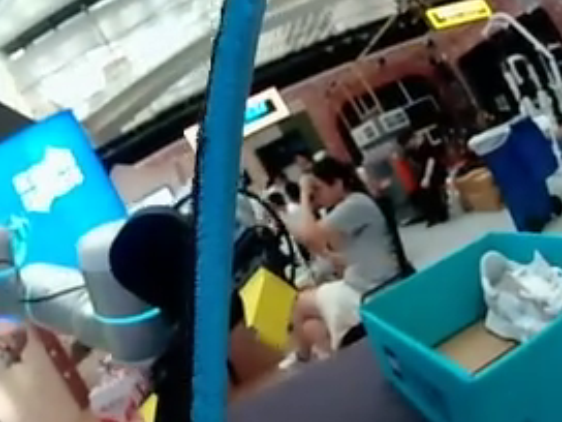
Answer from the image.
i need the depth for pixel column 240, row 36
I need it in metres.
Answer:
The depth is 0.074 metres.
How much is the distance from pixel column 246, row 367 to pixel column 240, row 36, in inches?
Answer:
Somewhere around 121.8 inches.
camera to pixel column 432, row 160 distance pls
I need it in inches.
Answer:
I'd estimate 197.0 inches.
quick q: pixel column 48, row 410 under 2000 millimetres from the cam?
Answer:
no
